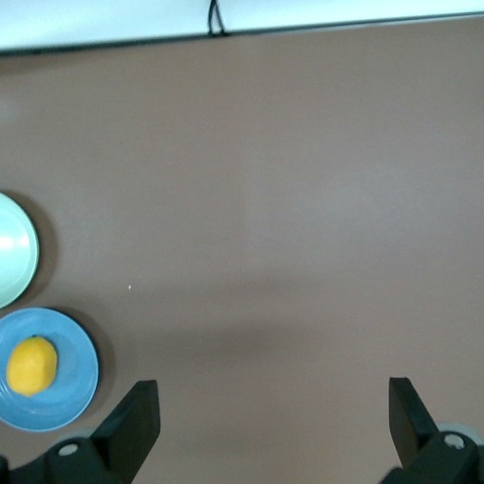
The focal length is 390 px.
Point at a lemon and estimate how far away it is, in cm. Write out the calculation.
Position in the image: (30, 366)
Endpoints: (31, 337), (31, 395)
Size in pixels = 395 - 337 = 58 px
Physical size ≈ 8.8 cm
Depth = focal length × physical size / size in pixels = 390 × 8.8 / 58 = 59.2 cm
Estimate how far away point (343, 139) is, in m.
0.61
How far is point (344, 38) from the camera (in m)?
0.61
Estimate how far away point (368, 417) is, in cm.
62.5
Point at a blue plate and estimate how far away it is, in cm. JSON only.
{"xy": [77, 395], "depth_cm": 62.4}
